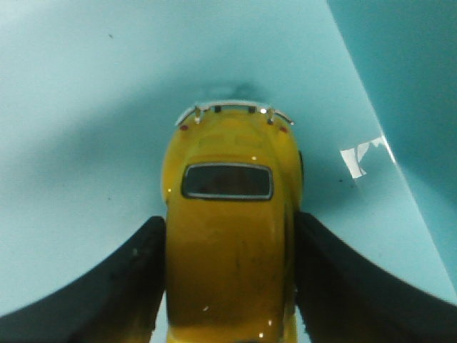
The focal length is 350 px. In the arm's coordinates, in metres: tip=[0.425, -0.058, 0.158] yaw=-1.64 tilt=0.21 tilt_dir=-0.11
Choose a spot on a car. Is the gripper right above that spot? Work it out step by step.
Car: at (232, 171)
Where the gripper would land: (227, 257)
Gap right in the picture: about 0.000 m
Gap up in the picture: about 0.030 m
Picture right, in the arm's axes = (cos(yaw), sin(yaw)) = (cos(-1.64), sin(-1.64)) = (-0.069, -0.998)
Picture up, in the arm's axes = (-sin(yaw), cos(yaw)) = (0.998, -0.069)
Move = gap right * picture right + gap up * picture up = 0.000 * (-0.069, -0.998) + 0.030 * (0.998, -0.069) = (0.030, -0.002) m
Target = tip + move = (0.425, -0.058) + (0.030, -0.002) = (0.455, -0.060) m
Distance to move = sqrt(0.030^2 + (-0.002)^2) = 0.030 m
Lined up (within 0.02 m)? 0.030 >= 0.02, so no
